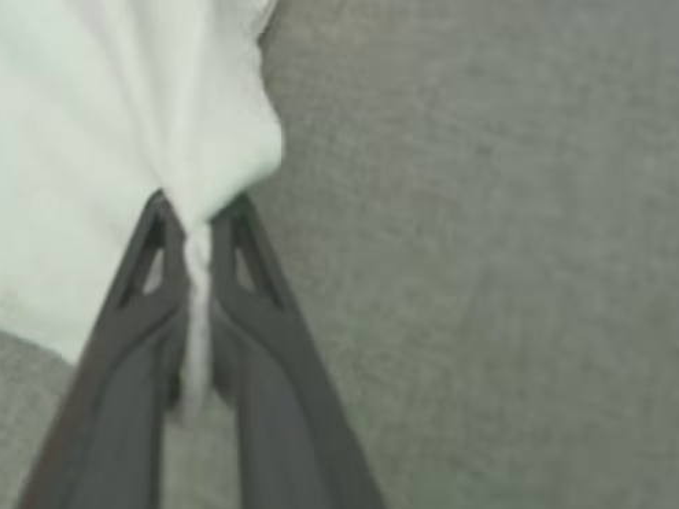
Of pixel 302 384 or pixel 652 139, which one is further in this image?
pixel 652 139

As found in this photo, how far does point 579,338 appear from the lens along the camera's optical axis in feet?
0.546

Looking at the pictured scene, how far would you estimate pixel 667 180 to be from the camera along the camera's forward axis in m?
0.180

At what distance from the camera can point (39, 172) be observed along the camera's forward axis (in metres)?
0.120

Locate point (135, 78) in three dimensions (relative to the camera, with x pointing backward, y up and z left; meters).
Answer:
(-0.110, 0.030, 0.035)

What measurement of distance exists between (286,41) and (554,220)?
0.079 m

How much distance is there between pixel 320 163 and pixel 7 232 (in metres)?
0.077

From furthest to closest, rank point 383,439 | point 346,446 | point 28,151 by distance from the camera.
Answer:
1. point 383,439
2. point 28,151
3. point 346,446

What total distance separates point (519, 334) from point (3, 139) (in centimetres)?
12.0

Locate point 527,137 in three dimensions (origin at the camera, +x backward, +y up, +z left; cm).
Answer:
(-17.7, 2.9, -4.5)

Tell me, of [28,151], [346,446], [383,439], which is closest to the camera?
[346,446]

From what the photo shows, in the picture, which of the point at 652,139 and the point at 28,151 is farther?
the point at 652,139

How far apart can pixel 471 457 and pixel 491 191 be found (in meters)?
0.060

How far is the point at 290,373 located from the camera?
75mm

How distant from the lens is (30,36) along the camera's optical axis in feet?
0.420

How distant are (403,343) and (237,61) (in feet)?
0.249

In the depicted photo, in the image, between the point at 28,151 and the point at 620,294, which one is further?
the point at 620,294

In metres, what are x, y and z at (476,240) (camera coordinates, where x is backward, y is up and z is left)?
(-0.168, 0.004, -0.031)

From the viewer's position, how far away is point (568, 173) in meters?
0.176

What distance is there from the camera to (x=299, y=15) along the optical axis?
0.176 m

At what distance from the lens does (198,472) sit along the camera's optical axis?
0.146 metres

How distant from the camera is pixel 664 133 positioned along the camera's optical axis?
184mm
